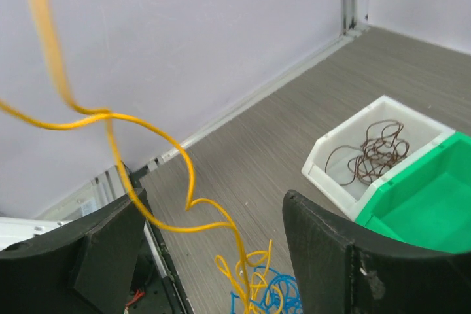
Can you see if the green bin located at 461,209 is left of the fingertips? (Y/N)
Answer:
N
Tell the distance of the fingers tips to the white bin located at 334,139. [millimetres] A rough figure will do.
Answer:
371 mm
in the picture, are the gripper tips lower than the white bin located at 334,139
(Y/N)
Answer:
Y
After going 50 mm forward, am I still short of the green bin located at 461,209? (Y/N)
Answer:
Y
